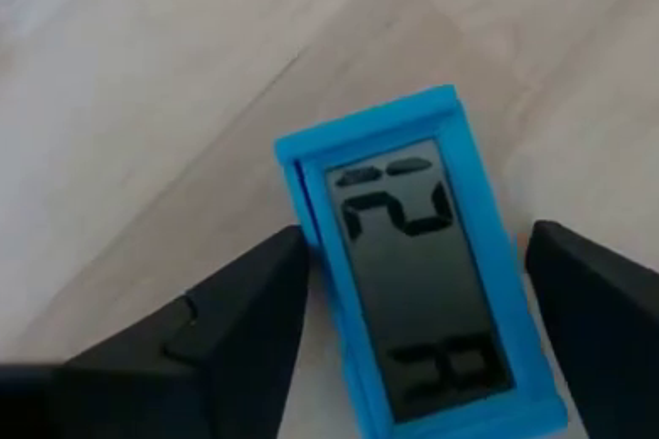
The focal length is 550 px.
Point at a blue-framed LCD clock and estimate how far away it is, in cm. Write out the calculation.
Pixel: (448, 372)
Opposite edges: (333, 311), (513, 253)
Span in pixels = sqrt((513 - 333)^2 + (311 - 253)^2) = 189 px
True span ≈ 3.2 cm
Depth = focal length * true span / span in pixels = 550 * 3.2 / 189 = 9.3 cm
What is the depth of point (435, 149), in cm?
9.7
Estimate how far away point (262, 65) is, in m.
0.112
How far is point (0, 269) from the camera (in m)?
0.109
